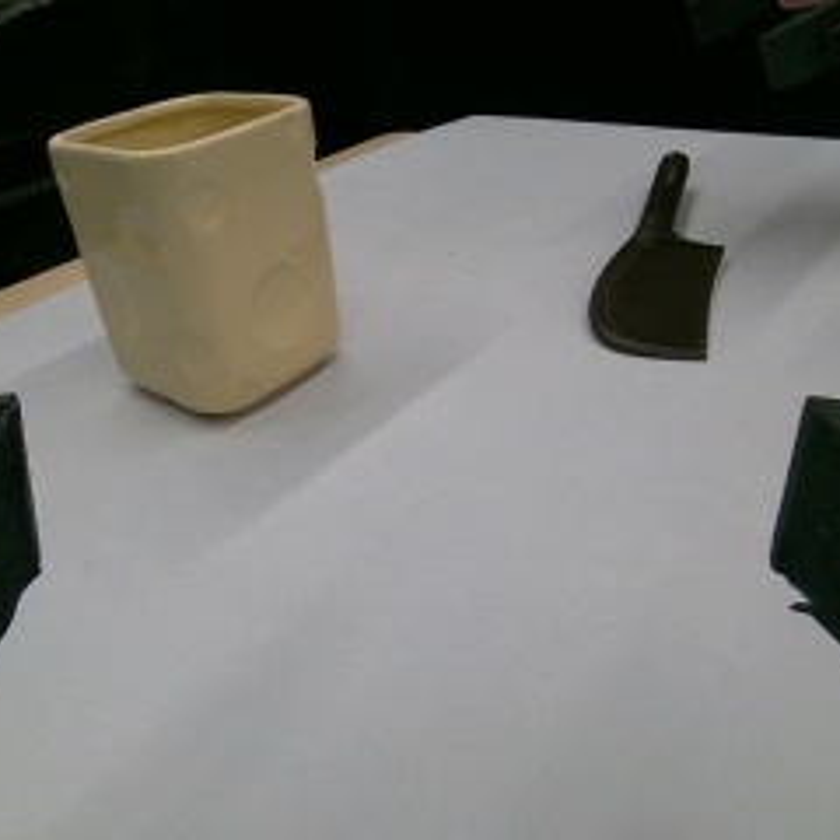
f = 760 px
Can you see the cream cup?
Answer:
Yes
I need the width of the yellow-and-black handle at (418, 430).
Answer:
Can't see any yellow-and-black handle
